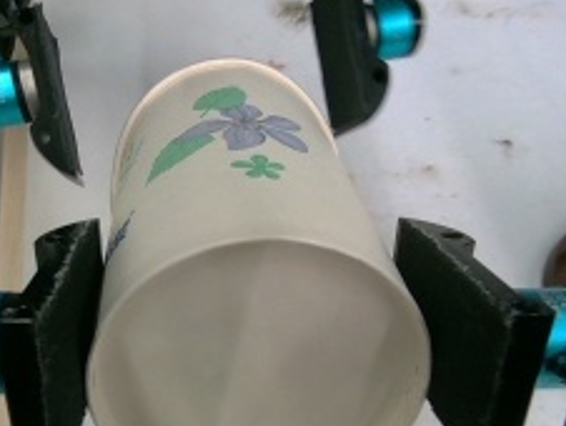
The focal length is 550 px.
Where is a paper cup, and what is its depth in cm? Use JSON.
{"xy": [259, 369], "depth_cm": 8.9}
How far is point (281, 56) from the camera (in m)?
0.329
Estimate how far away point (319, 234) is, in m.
0.083
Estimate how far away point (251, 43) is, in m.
0.335
